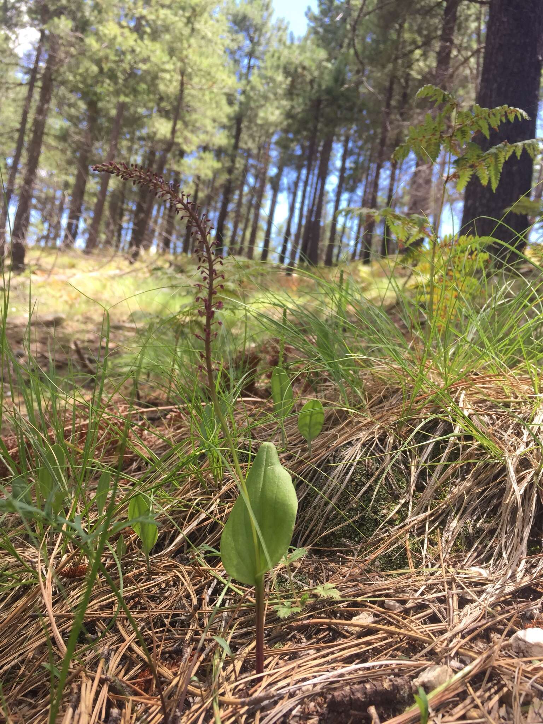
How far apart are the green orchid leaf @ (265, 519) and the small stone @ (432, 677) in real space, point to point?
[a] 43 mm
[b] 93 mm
[b]
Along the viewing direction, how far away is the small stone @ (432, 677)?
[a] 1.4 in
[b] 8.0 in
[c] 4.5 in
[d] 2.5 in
[b]
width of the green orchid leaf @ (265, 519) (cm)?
2.9 cm
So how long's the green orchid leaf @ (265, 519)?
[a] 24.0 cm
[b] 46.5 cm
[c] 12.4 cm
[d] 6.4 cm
[d]
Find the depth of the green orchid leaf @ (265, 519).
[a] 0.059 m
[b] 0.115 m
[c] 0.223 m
[c]
